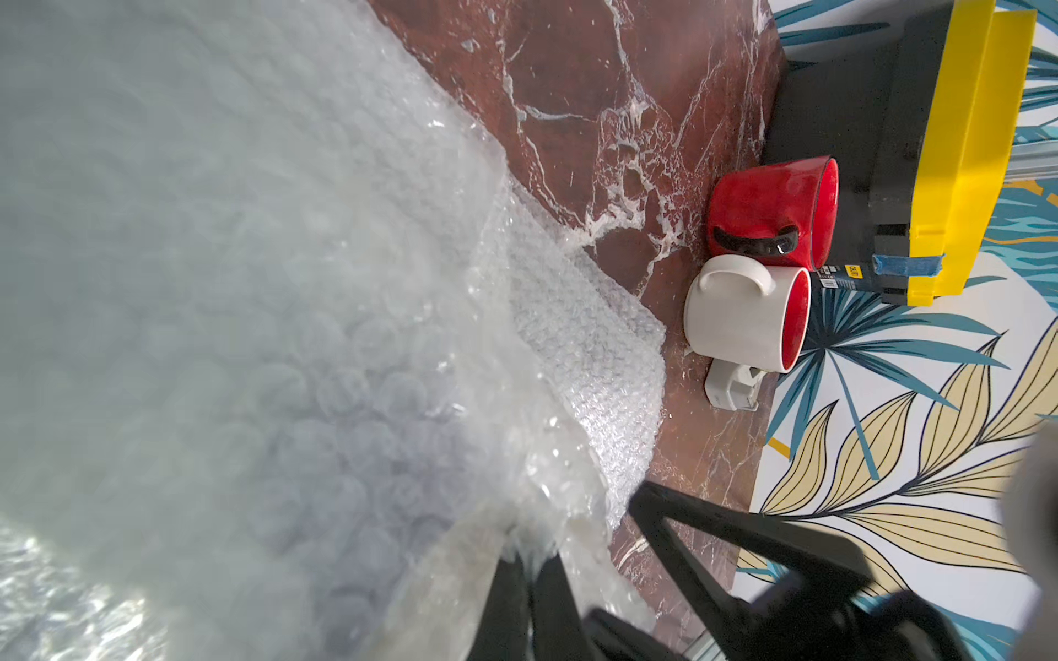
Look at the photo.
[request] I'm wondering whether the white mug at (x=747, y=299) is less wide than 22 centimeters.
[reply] yes
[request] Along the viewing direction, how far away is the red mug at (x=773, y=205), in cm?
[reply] Its depth is about 30.3 centimeters.
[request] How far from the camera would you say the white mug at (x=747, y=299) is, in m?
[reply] Depth: 0.303 meters.
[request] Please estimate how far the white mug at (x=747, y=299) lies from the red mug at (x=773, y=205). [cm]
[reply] Around 7.5 centimeters, point to point.
